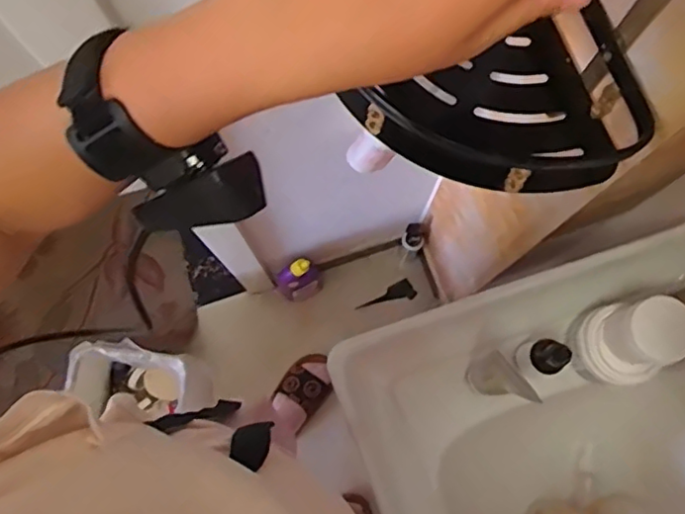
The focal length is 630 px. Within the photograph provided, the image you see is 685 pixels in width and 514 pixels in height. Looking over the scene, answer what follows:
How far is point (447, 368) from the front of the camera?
687 mm

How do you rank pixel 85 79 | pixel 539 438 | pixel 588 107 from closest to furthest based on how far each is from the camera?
pixel 85 79 < pixel 588 107 < pixel 539 438

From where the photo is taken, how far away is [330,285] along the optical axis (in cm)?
152.1

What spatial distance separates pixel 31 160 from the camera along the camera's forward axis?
30.7 cm

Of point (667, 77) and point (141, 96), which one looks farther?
point (667, 77)

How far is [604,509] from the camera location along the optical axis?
0.756 meters

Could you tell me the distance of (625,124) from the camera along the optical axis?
553 mm

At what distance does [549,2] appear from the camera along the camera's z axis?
0.858ft

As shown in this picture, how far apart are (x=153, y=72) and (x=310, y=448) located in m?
1.213

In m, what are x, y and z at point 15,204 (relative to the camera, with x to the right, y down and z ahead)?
(-0.165, -0.027, 0.316)

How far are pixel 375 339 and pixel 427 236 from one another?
71.4cm

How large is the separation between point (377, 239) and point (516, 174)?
0.872 meters

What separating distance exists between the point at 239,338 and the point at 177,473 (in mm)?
1196

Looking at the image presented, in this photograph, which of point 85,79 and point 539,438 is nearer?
point 85,79

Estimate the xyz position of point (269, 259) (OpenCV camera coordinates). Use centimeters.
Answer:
(-14.6, 0.5, 125.5)

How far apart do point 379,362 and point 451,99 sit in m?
0.284

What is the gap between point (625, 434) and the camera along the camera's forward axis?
2.497 ft

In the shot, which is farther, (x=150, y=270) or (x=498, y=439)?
(x=150, y=270)

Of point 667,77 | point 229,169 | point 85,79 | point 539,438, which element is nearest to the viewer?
point 85,79

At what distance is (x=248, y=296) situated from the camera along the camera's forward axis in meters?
1.488

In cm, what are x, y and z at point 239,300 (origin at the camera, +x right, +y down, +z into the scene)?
(-24.5, 10.5, 148.4)

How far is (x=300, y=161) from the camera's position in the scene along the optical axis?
886 mm

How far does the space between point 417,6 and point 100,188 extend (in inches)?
7.69
